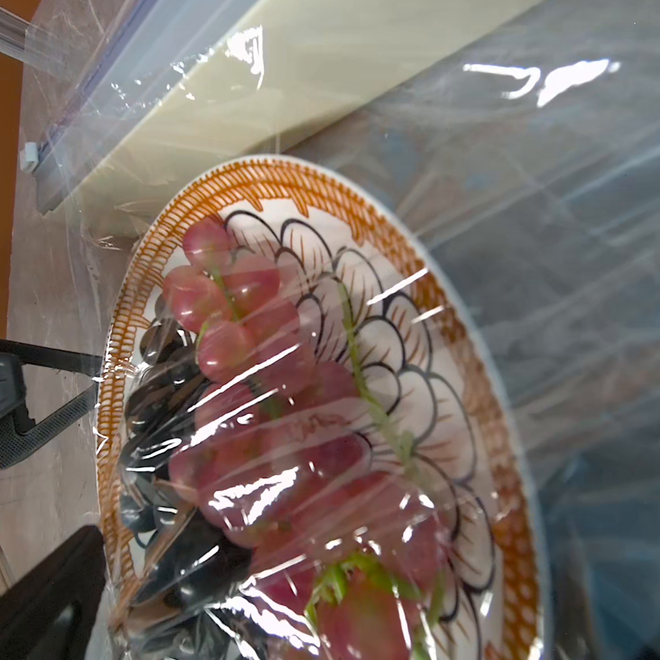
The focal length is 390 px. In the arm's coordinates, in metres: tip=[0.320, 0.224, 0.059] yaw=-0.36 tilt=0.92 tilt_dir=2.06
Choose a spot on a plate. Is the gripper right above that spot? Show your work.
Plate: at (295, 212)
Going straight down, the gripper lands at: (395, 500)
Gap right in the picture: about -0.019 m
Gap up in the picture: about 0.088 m
Picture right, in the arm's axes = (cos(yaw), sin(yaw)) = (cos(-0.36), sin(-0.36)) = (0.936, -0.352)
Picture up, in the arm's axes = (-sin(yaw), cos(yaw)) = (0.352, 0.936)
Move = gap right * picture right + gap up * picture up = -0.019 * (0.936, -0.352) + 0.088 * (0.352, 0.936) = (0.013, 0.089) m
New position = tip + move = (0.320, 0.224) + (0.013, 0.089) = (0.333, 0.313) m
Distance to move = sqrt(0.013^2 + 0.089^2) = 0.090 m
Lined up (within 0.02 m)? 0.090 >= 0.02, so no
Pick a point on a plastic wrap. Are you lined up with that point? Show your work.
Plastic wrap: at (613, 165)
Going straight down, the gripper lands at: (395, 500)
Gap right in the picture: about 0.060 m
Gap up in the picture: about 0.087 m
Picture right, in the arm's axes = (cos(yaw), sin(yaw)) = (cos(-0.36), sin(-0.36)) = (0.936, -0.352)
Picture up, in the arm's axes = (-sin(yaw), cos(yaw)) = (0.352, 0.936)
Move = gap right * picture right + gap up * picture up = 0.060 * (0.936, -0.352) + 0.087 * (0.352, 0.936) = (0.087, 0.060) m
New position = tip + move = (0.320, 0.224) + (0.087, 0.060) = (0.407, 0.284) m
Distance to move = sqrt(0.087^2 + 0.060^2) = 0.106 m
Lined up (within 0.02 m)? 0.106 >= 0.02, so no
